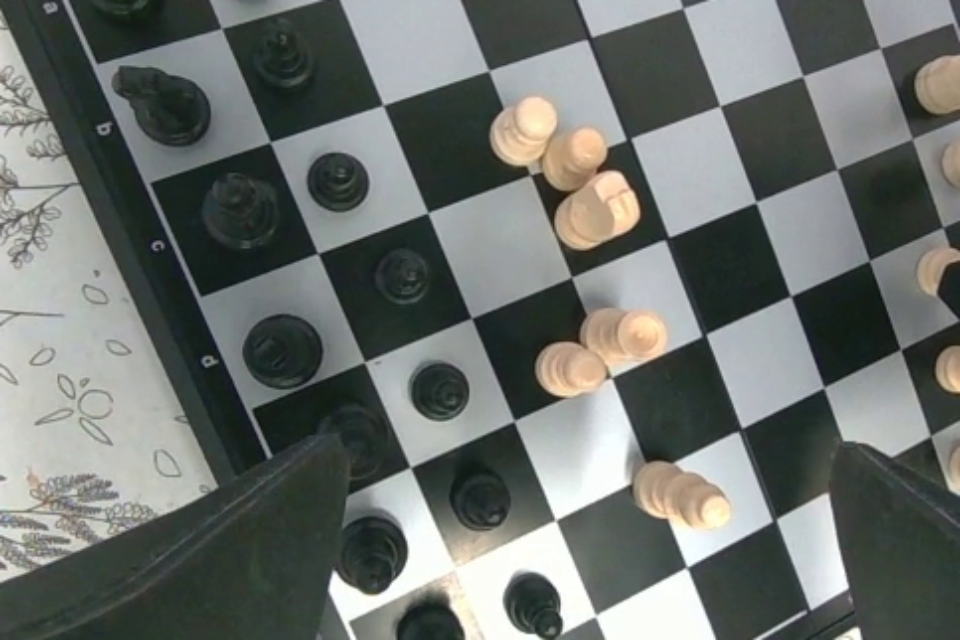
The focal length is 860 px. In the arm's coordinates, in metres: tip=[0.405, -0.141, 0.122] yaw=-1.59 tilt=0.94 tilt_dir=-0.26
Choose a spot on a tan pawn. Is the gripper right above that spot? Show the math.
Tan pawn: pixel (521, 132)
Going straight down, the gripper lands at: (489, 425)
Gap right in the picture ≈ 0.004 m
Gap up in the picture ≈ 0.077 m
Picture right, in the arm's axes = (cos(yaw), sin(yaw)) = (cos(-1.59), sin(-1.59)) = (-0.019, -1.000)
Picture up, in the arm's axes = (-sin(yaw), cos(yaw)) = (1.000, -0.019)
Move = gap right × picture right + gap up × picture up = 0.004 × (-0.019, -1.000) + 0.077 × (1.000, -0.019) = (0.077, -0.005) m
New position = tip + move = (0.405, -0.141) + (0.077, -0.005) = (0.482, -0.146) m
Length of the move = √(0.077² + (-0.005)²) = 0.077 m
Lined up (within 0.02 m)? 0.077 ≥ 0.02, so no
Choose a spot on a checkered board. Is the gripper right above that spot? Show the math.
Checkered board: pixel (714, 2)
Going straight down, the gripper lands at: (489, 425)
Gap right in the picture ≈ 0.069 m
Gap up in the picture ≈ 0.129 m
Picture right, in the arm's axes = (cos(yaw), sin(yaw)) = (cos(-1.59), sin(-1.59)) = (-0.019, -1.000)
Picture up, in the arm's axes = (-sin(yaw), cos(yaw)) = (1.000, -0.019)
Move = gap right × picture right + gap up × picture up = 0.069 × (-0.019, -1.000) + 0.129 × (1.000, -0.019) = (0.128, -0.071) m
New position = tip + move = (0.405, -0.141) + (0.128, -0.071) = (0.533, -0.212) m
Length of the move = √(0.128² + (-0.071)²) = 0.146 m
Lined up (within 0.02 m)? 0.146 ≥ 0.02, so no
